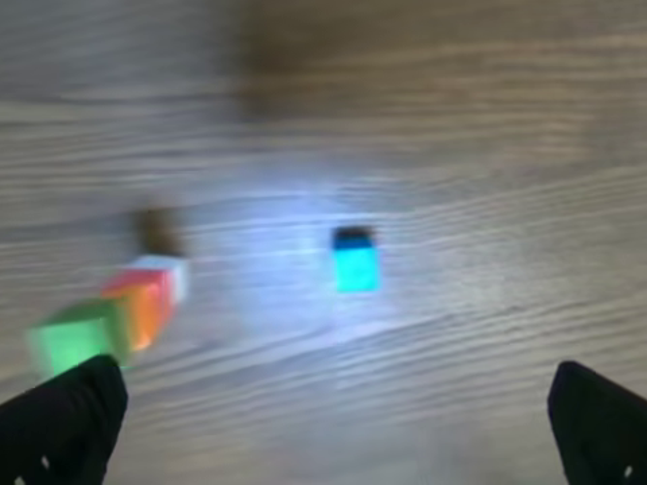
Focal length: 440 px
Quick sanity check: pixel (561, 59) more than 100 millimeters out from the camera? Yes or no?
Yes
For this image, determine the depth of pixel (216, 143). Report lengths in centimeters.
26.6
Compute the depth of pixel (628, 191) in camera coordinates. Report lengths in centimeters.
27.0
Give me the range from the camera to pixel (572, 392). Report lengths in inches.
3.5
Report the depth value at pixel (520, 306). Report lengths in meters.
0.289
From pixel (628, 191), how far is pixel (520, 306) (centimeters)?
9.7
